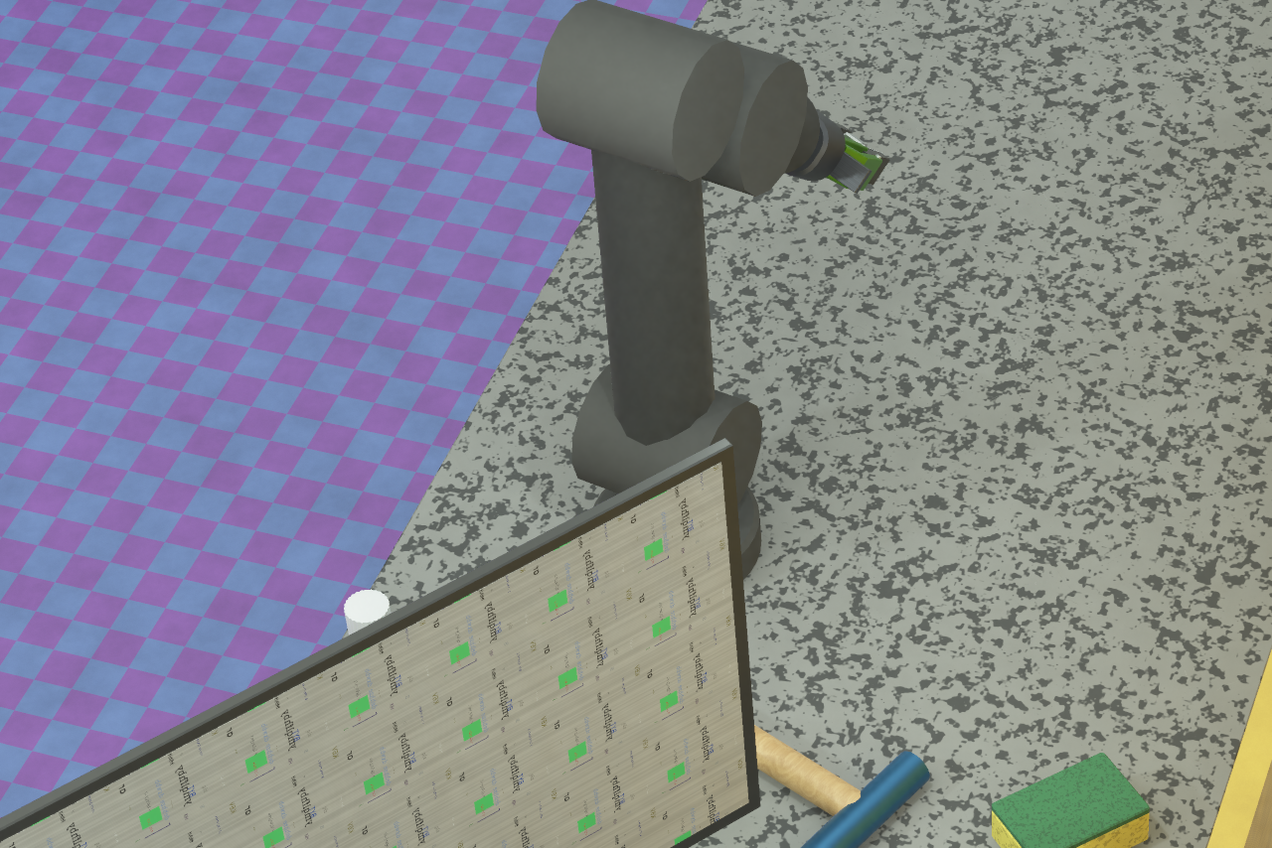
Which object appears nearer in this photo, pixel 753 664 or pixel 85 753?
pixel 753 664

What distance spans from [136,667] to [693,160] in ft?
4.49

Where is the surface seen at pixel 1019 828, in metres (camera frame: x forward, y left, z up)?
(2.359, -0.258, -0.272)

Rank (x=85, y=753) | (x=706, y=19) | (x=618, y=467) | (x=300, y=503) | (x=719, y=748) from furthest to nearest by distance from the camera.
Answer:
(x=300, y=503)
(x=85, y=753)
(x=706, y=19)
(x=618, y=467)
(x=719, y=748)

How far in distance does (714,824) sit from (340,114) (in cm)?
201.0

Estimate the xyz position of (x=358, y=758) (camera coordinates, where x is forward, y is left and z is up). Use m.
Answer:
(1.998, 0.158, -0.191)

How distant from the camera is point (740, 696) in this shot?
7.144 feet

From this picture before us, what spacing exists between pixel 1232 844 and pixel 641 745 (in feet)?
1.20

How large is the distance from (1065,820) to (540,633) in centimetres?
50.1

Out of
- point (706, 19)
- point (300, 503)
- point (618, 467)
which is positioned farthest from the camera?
point (300, 503)

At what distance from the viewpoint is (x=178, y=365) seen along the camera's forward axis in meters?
3.82

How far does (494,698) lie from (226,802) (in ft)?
0.58

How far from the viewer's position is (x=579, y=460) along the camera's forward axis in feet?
8.30

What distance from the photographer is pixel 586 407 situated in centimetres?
252.0

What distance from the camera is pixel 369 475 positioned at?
12.044 feet

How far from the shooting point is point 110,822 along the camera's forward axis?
1.91 metres

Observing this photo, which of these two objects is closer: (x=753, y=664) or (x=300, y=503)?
(x=753, y=664)

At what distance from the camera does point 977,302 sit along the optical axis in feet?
9.16

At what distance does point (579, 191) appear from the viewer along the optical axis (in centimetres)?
397.8

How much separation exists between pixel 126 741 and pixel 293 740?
1.51 m

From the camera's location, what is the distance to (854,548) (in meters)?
2.61

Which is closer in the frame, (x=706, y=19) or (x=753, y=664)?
(x=753, y=664)

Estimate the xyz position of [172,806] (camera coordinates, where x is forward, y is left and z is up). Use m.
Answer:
(1.930, 0.255, -0.211)
